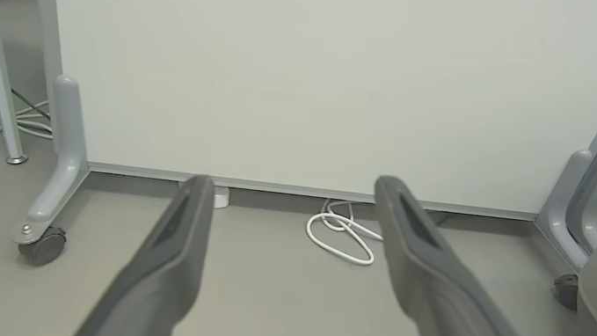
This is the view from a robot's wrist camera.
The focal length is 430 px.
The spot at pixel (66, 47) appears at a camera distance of 27.1 inches.
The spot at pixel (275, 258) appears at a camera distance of 30.7 inches.
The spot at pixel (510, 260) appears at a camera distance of 34.3 inches.
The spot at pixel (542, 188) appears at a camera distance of 33.7 inches.
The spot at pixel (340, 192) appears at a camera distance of 33.5 inches.
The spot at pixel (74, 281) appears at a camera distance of 26.3 inches.
